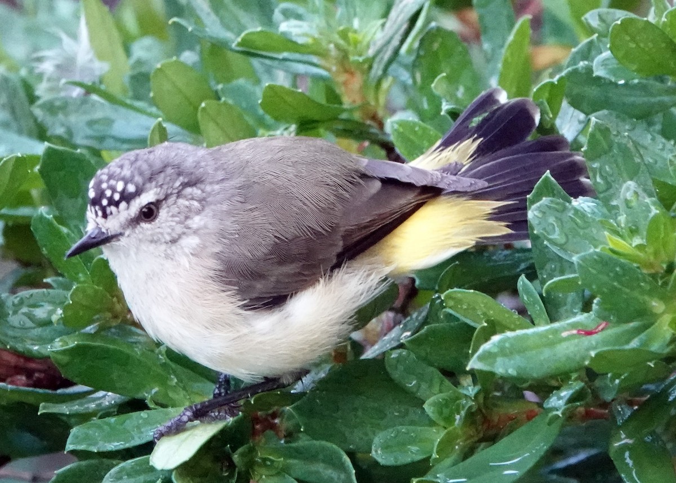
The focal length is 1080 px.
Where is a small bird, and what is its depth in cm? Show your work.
Location: (305, 230)
Endpoints: (66, 255), (581, 162)
Apparent size = √((581 - 66)² + (255 - 162)²) = 523 px
True size ≈ 9.8 cm
Distance from the camera = focal length × true size / apparent size = 1080 × 9.8 / 523 = 20.2 cm
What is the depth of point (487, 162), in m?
0.208
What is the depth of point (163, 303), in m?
0.196
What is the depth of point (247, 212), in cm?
20.4
